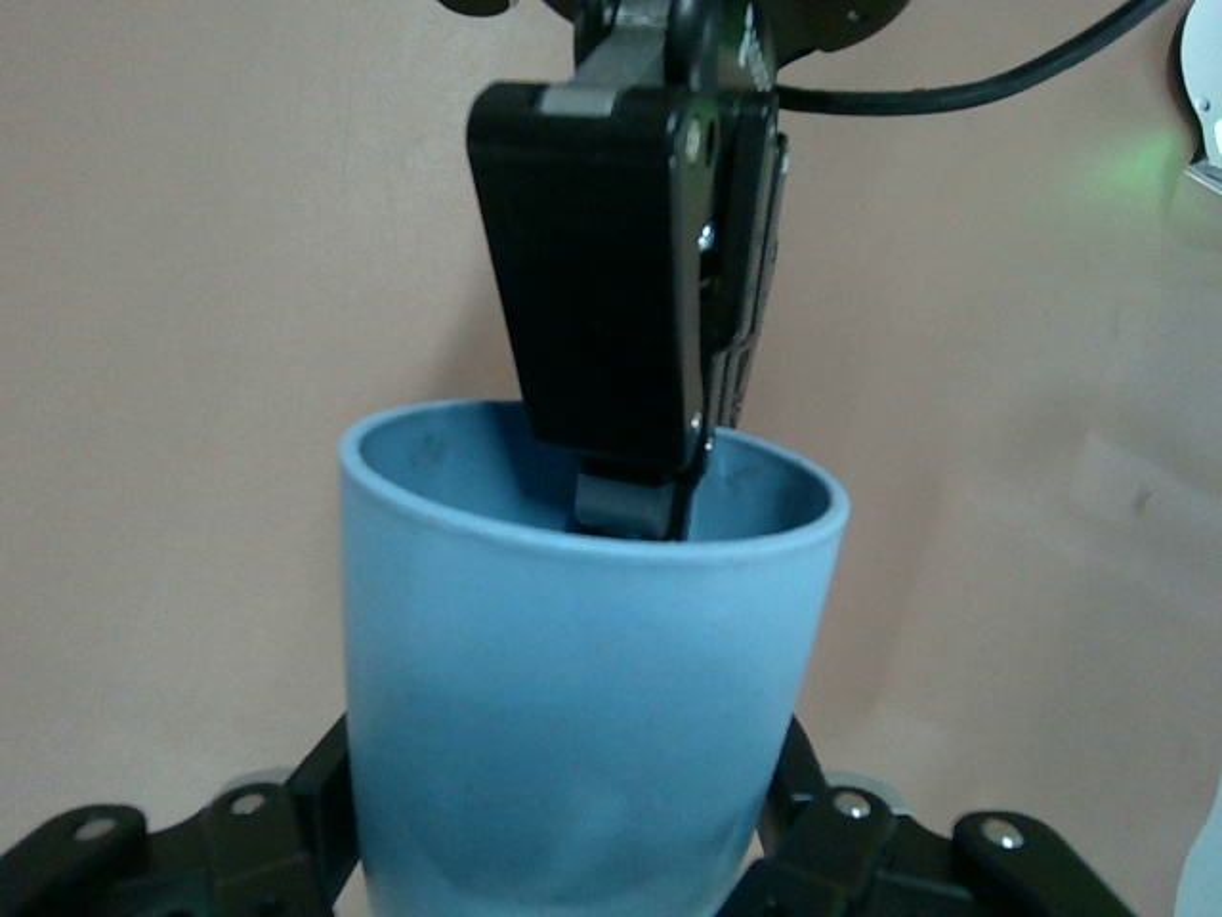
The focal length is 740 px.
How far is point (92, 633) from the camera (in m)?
0.405
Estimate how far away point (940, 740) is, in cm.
54.5
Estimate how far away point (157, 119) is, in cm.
41.1
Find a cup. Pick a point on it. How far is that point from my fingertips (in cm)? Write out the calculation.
Where the fingertips would meet: pixel (570, 746), depth ≈ 16.4 cm
Cup: pixel (569, 702), depth ≈ 10.8 cm
Ahead = object depth − fingertip depth = 10.8 − 16.4 = -5.6 cm
Right of the fingertips ≈ 0.3 cm
Down from the fingertips ≈ -2.8 cm
Straight-line distance = √(ahead² + right² + down²) = √((-5.6)² + 0.3² + (-2.8)²) = 6.3 cm
